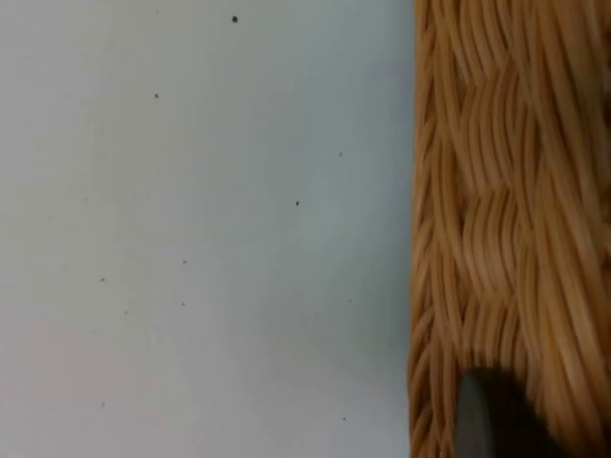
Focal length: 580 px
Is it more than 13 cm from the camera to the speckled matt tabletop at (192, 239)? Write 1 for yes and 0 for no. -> 1
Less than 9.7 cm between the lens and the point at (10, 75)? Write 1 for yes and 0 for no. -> 0
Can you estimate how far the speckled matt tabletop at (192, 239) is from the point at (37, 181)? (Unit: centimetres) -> 5.6 cm.
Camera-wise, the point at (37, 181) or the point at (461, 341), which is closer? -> The point at (461, 341).
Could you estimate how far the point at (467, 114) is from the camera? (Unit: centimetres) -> 14.8 cm.
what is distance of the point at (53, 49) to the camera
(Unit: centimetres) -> 19.1 cm.
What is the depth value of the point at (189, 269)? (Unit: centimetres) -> 21.8 cm.
